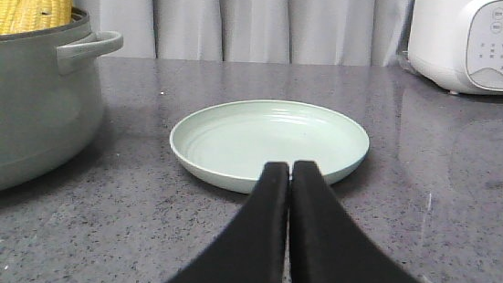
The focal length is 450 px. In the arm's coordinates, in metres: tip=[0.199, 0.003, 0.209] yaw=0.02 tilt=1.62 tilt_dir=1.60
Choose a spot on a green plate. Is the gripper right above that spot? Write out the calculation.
Green plate: pixel (265, 136)
Where the gripper would land: below the picture
Gap right in the picture ≈ -0.022 m
Gap up in the picture ≈ 0.348 m
Picture right, in the arm's axes = (cos(yaw), sin(yaw)) = (cos(0.02), sin(0.02)) = (1.000, 0.020)
Picture up, in the arm's axes = (-sin(yaw), cos(yaw)) = (-0.020, 1.000)
Move = gap right × picture right + gap up × picture up = -0.022 × (1.000, 0.020) + 0.348 × (-0.020, 1.000) = (-0.029, 0.348) m
New position = tip + move = (0.199, 0.003) + (-0.029, 0.348) = (0.170, 0.351) m
Length of the move = √((-0.029)² + 0.348²) = 0.349 m
Lined up (within 0.02 m)? 0.349 ≥ 0.02, so no
